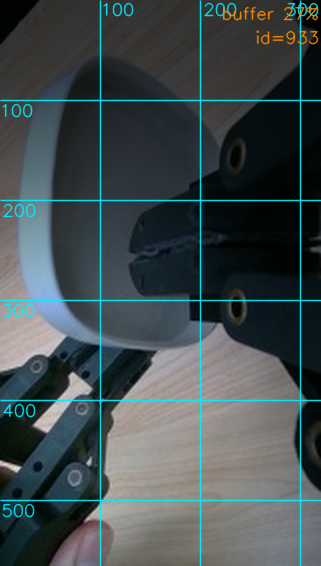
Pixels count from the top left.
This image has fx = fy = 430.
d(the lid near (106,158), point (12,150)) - 34.8 centimeters.
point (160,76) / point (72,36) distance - 12.5 centimeters.
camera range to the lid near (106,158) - 10.4 centimeters.
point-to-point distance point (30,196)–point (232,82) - 24.3 centimeters.
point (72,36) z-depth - 39.1 centimeters.
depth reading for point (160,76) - 32.5 centimeters.
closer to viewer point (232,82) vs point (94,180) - Point (94,180).
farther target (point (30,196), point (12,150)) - Point (12,150).
